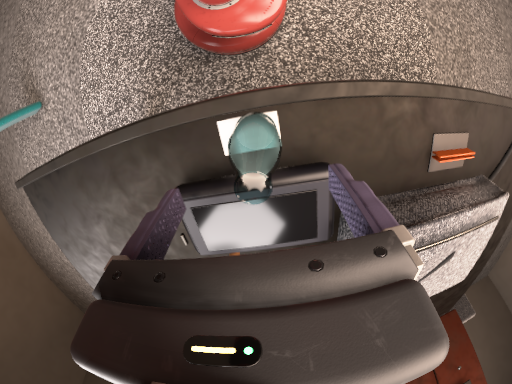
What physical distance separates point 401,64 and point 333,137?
104.2 centimetres

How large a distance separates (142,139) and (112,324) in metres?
0.316

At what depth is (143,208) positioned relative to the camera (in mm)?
369

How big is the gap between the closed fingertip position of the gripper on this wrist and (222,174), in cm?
18.8

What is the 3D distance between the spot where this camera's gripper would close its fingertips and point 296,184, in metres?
0.150

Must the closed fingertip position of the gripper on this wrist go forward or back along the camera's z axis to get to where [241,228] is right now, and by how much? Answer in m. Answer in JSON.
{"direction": "forward", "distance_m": 0.175}

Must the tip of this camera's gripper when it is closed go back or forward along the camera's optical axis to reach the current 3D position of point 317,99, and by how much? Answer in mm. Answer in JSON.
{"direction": "forward", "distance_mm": 103}

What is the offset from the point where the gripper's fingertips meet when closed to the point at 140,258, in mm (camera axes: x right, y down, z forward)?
(-57, 37, -59)

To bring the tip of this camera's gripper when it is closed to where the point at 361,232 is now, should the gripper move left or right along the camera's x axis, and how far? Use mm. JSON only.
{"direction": "right", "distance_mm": 53}

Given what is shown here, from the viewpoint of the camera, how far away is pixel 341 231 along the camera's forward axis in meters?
0.345

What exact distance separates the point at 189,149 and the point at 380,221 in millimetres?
288

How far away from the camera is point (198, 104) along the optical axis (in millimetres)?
261

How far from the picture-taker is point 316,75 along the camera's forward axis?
0.893m

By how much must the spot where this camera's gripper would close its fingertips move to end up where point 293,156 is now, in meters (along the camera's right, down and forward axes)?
(0.059, -0.051, 0.162)

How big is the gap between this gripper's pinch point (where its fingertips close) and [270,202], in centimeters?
15.3

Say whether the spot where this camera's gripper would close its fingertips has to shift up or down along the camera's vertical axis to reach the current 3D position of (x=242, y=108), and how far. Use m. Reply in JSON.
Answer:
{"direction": "up", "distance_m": 0.107}

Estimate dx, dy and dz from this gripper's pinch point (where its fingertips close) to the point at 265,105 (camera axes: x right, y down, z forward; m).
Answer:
(0.015, -0.110, 0.109)

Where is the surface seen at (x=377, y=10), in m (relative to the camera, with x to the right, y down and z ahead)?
(0.622, -0.930, 0.673)

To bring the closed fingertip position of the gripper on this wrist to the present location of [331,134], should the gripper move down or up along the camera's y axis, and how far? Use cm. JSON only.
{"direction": "up", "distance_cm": 8.3}

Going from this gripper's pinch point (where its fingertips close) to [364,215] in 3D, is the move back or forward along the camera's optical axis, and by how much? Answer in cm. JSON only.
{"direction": "back", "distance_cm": 6.3}
